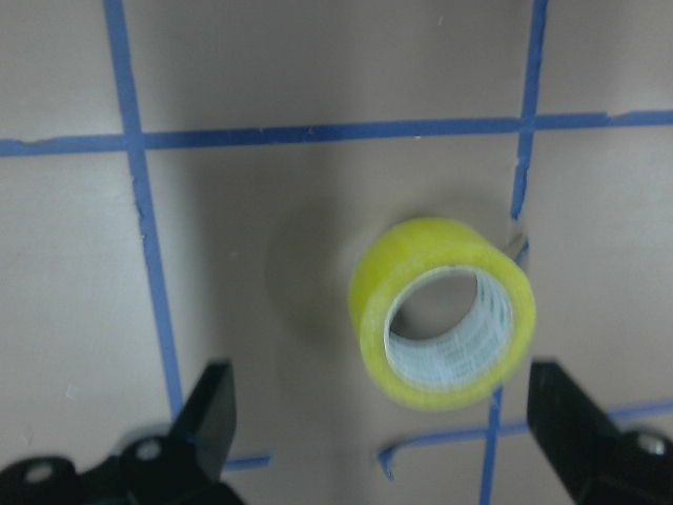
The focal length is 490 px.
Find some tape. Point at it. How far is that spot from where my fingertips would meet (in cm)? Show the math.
Where the fingertips would meet: pixel (380, 370), depth: about 15.9 cm
Tape: pixel (449, 370), depth: about 32.6 cm
Forward = object depth - fingertip depth = 32.6 - 15.9 = 16.7 cm
Right of the fingertips: about 5.8 cm
Down from the fingertips: about 4.1 cm
Straight-line distance = sqrt(forward^2 + right^2 + down^2) = sqrt(16.7^2 + 5.8^2 + 4.1^2) = 18.1 cm
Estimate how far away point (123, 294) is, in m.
0.314
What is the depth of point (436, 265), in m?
0.280
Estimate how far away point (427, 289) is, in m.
0.347
